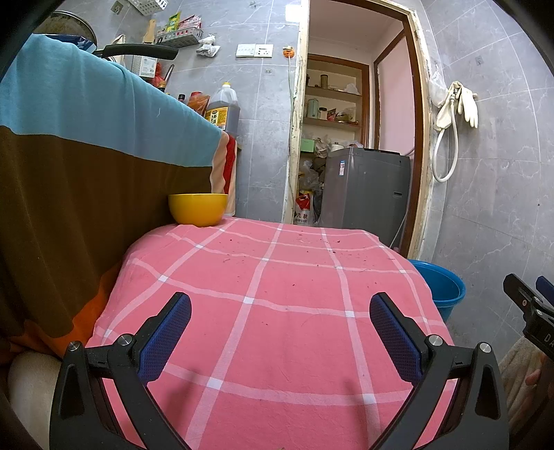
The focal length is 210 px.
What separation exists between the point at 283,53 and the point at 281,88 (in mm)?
200

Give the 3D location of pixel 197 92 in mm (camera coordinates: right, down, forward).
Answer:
(-343, -599, 717)

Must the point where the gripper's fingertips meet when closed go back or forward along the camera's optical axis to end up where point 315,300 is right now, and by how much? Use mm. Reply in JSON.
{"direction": "forward", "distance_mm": 84}

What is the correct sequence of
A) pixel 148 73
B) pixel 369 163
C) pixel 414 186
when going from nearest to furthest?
1. pixel 148 73
2. pixel 414 186
3. pixel 369 163

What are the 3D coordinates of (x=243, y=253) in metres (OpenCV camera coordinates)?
(-0.052, 0.030, 0.316)

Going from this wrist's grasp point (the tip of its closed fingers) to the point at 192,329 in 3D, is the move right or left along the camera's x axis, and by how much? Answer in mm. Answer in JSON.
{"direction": "left", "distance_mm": 73}

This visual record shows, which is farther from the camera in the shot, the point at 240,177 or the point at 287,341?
the point at 240,177

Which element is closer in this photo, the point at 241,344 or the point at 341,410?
the point at 341,410

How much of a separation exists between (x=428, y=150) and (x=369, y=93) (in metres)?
1.425

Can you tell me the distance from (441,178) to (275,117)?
0.821 metres

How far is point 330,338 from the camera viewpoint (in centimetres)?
16.4

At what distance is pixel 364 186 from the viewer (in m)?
1.230

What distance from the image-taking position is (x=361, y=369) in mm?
129

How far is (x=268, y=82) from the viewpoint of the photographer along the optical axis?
764 mm

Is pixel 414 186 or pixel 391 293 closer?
pixel 391 293

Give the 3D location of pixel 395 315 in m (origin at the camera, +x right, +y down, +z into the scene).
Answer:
(0.055, 0.038, 0.083)

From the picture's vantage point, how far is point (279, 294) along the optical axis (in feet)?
0.719

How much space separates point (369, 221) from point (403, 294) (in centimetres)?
115.6

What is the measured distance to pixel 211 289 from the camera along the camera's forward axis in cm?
21.5

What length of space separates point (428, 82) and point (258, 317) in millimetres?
1279

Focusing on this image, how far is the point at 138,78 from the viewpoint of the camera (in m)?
0.161

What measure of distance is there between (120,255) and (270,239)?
27.5cm

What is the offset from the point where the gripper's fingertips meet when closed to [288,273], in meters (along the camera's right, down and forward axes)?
(0.014, 0.015, 0.129)

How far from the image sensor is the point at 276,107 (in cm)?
79.6

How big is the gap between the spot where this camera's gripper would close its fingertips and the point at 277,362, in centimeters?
6.1

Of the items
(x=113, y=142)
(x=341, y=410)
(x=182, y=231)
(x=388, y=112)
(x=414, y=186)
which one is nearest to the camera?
(x=341, y=410)

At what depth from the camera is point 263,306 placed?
0.201m
